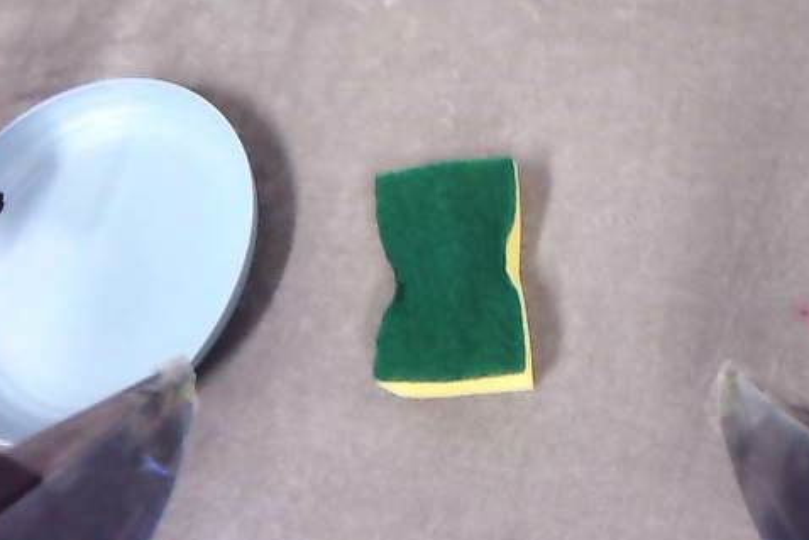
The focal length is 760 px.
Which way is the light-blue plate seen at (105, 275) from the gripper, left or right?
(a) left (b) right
a
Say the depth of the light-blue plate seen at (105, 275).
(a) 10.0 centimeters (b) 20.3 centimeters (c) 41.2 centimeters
c
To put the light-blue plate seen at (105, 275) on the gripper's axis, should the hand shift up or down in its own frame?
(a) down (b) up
a
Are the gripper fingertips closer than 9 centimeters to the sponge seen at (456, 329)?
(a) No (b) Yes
a
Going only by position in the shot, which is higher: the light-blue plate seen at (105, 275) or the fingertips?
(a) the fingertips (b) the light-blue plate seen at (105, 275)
b
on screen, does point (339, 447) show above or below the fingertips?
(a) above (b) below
b
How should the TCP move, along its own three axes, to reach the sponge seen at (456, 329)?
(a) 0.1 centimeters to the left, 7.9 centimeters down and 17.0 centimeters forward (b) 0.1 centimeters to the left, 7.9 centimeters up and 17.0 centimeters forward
a
